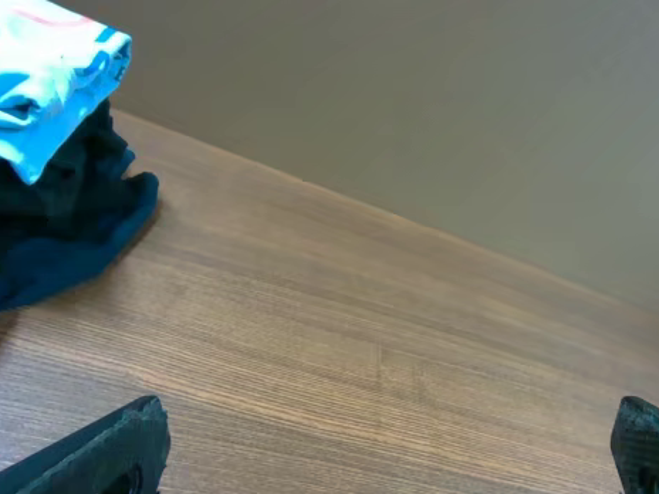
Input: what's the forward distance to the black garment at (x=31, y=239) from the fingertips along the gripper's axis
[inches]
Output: About 7.6 in
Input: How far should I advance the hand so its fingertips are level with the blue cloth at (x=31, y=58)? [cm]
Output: About 22.1 cm
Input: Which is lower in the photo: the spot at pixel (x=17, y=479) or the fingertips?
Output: The spot at pixel (x=17, y=479)
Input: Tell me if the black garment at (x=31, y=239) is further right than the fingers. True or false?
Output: False
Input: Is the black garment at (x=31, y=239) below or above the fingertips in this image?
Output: Above
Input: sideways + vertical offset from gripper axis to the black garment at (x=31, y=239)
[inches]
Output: 9.0 in to the left / 1.8 in down
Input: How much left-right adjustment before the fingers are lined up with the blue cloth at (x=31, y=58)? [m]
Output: 0.213 m to the left
